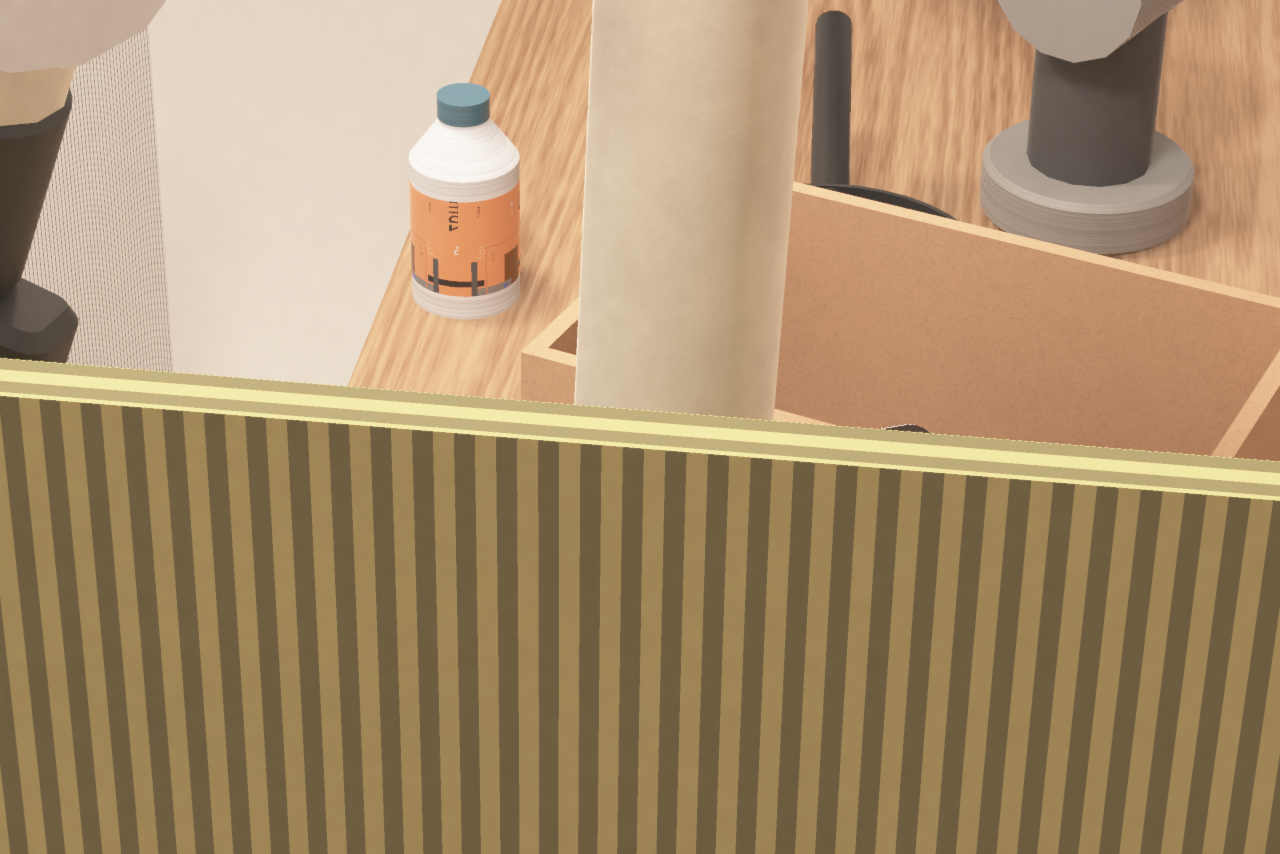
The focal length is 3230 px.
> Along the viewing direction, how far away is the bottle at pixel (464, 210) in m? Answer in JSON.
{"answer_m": 1.82}
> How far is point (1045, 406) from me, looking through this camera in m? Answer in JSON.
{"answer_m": 1.52}
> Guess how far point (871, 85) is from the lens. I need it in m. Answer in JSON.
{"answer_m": 2.12}
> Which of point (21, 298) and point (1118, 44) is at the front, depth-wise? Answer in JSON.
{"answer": "point (21, 298)"}
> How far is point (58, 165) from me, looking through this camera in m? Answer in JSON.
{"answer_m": 2.29}
